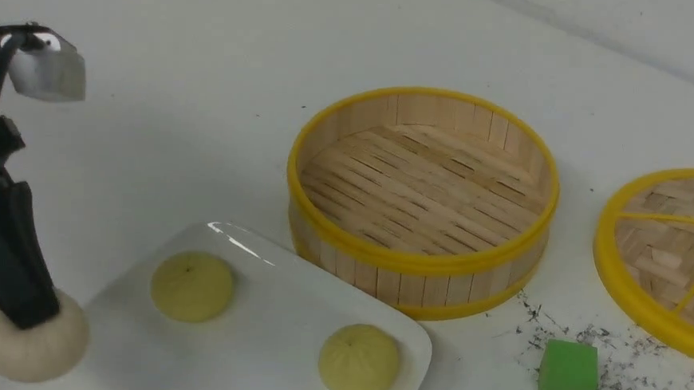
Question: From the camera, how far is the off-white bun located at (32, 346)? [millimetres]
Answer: 400 mm

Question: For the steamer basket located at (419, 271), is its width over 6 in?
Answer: Yes

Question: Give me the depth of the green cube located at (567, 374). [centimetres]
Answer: 49.8 cm

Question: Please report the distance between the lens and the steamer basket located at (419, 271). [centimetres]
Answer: 52.3 cm

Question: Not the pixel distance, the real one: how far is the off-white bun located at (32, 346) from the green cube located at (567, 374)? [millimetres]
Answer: 331 mm

